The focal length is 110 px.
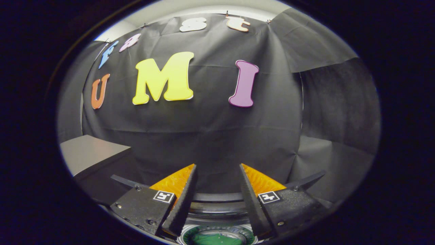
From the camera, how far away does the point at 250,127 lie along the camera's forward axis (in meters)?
0.598

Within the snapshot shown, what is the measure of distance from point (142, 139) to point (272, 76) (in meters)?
0.870

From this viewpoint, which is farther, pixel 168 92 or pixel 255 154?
pixel 255 154

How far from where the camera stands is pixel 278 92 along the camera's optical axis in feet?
1.724

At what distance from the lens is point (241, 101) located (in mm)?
557

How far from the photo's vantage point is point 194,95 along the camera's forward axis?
1.676 ft

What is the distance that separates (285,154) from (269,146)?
0.117 meters

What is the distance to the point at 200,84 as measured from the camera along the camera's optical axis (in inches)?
19.91

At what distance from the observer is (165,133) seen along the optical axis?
534mm

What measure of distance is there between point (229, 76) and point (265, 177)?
0.544m

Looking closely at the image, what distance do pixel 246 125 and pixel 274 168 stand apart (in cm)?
35.2

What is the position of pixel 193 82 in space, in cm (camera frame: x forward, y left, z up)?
(49.7, 13.4, 23.2)

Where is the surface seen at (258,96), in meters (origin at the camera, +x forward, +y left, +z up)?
(0.567, -0.213, 0.175)

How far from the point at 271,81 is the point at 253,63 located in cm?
15.9

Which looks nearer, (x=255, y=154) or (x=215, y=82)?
(x=215, y=82)

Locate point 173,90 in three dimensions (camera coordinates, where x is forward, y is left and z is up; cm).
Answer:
(48.1, 23.0, 18.7)

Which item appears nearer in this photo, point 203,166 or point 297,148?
point 297,148

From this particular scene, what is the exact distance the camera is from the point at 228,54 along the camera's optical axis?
489 mm

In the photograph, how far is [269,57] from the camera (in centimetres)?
50.1

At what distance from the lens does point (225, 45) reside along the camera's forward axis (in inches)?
18.68

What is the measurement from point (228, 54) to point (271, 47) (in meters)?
0.315
